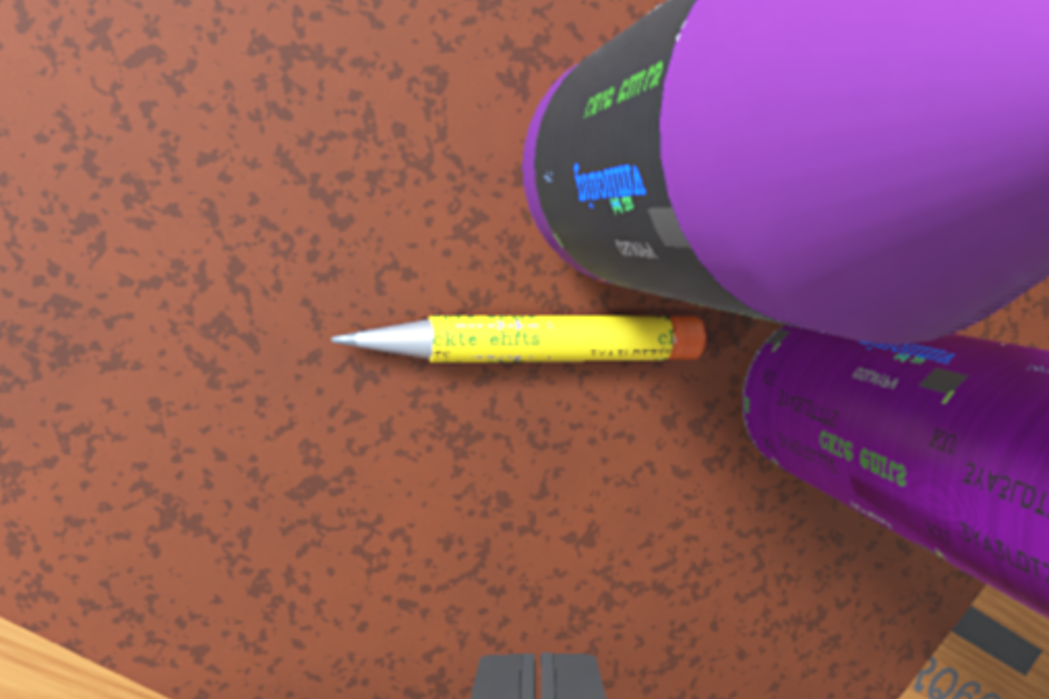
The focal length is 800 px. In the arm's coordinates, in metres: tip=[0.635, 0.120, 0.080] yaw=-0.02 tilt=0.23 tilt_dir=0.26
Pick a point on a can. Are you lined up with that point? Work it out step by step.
Can: at (1008, 472)
Going straight down, the gripper lands at: (454, 467)
Error right in the image ≈ 0.093 m
Error up in the image ≈ 0.025 m
Image right, in the arm's axes = (cos(yaw), sin(yaw)) = (cos(-0.02), sin(-0.02)) = (1.000, -0.020)
Image up, in the arm's axes = (-sin(yaw), cos(yaw)) = (0.020, 1.000)
Move = error right × image right + error up × image up = 0.093 × (1.000, -0.020) + 0.025 × (0.020, 1.000) = (0.093, 0.023) m
Target = tip + move = (0.635, 0.120) + (0.093, 0.023) = (0.728, 0.143) m
Length of the move = √(0.093² + 0.023²) = 0.096 m
Lined up (within 0.02 m)? 0.096 ≥ 0.02, so no
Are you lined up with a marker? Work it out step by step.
Marker: at (538, 338)
Going straight down, the gripper lands at: (454, 467)
Error right in the image ≈ 0.023 m
Error up in the image ≈ 0.040 m
Image right, in the arm's axes = (cos(yaw), sin(yaw)) = (cos(-0.02), sin(-0.02)) = (1.000, -0.020)
Image up, in the arm's axes = (-sin(yaw), cos(yaw)) = (0.020, 1.000)
Move = error right × image right + error up × image up = 0.023 × (1.000, -0.020) + 0.040 × (0.020, 1.000) = (0.024, 0.040) m
Target = tip + move = (0.635, 0.120) + (0.024, 0.040) = (0.659, 0.160) m
Length of the move = √(0.024² + 0.040²) = 0.047 m
Lined up (within 0.02 m)? 0.047 ≥ 0.02, so no
